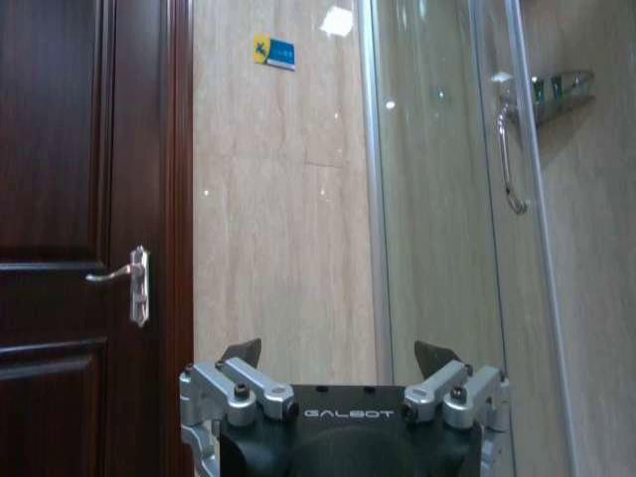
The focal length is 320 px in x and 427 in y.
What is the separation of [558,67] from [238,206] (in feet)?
4.304

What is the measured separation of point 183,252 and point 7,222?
0.377 m

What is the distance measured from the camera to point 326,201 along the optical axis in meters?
0.894

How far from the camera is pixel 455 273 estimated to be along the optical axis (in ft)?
2.303

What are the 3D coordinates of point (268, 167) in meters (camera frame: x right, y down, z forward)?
(-0.137, -0.151, 0.841)

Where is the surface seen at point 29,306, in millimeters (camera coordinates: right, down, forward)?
(-634, 100, 697)

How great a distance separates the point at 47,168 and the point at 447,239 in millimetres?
923

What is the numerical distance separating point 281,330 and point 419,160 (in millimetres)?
476

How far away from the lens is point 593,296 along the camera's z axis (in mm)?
1136

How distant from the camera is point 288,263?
83.4 cm

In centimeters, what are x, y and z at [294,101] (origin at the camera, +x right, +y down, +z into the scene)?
(-7.4, -29.6, 88.9)

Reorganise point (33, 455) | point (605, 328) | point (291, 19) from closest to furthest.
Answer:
point (33, 455)
point (291, 19)
point (605, 328)

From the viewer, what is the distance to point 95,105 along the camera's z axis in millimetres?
781

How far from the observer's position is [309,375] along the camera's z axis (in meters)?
0.828

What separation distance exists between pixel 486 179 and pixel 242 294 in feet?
1.868

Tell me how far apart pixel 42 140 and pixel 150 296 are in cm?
35.8

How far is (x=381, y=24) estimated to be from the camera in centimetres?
97.5

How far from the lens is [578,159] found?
3.899 ft

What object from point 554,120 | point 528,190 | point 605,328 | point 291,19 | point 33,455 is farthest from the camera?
point 554,120

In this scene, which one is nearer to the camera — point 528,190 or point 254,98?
point 528,190

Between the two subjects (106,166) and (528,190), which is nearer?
(528,190)

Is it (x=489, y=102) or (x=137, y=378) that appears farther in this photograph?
(x=137, y=378)

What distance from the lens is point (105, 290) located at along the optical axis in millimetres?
754
